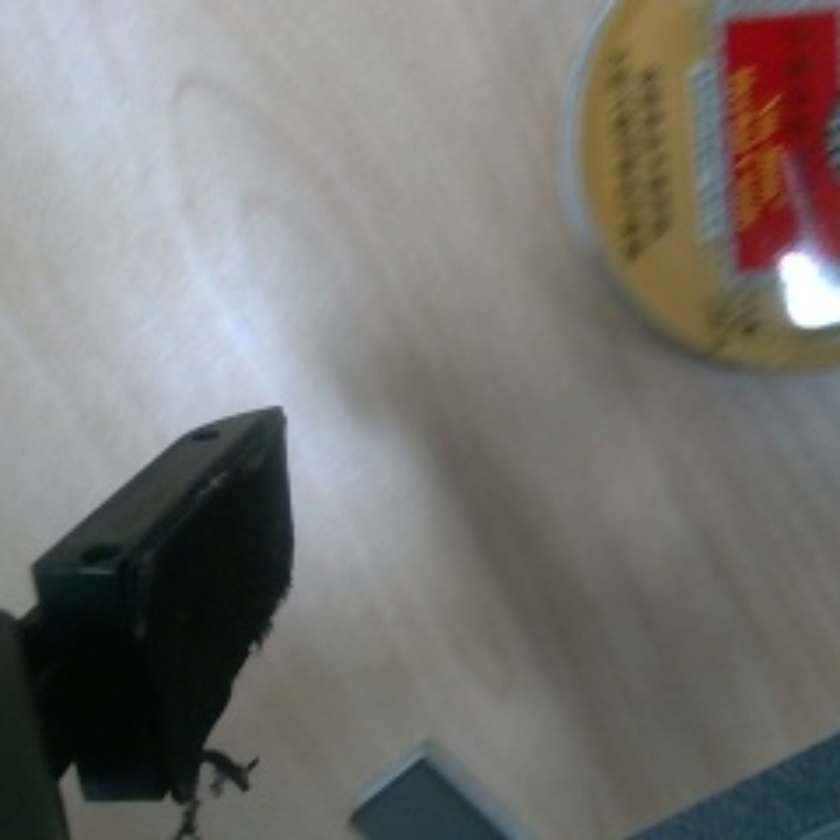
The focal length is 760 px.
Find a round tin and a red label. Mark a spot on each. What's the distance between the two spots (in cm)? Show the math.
Round tin: at (803, 131), depth ≈ 11.3 cm
Red label: at (782, 78), depth ≈ 11.1 cm
Difference across the image ≈ 0.8 cm
Depth difference = 11.3 − 11.1 = 0.2 cm
Total distance = √(difference across the image² + depth difference²) = √(0.8² + 0.2²) = 0.8 cm
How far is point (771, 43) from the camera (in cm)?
11.0
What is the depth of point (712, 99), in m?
0.111
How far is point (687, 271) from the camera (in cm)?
11.6
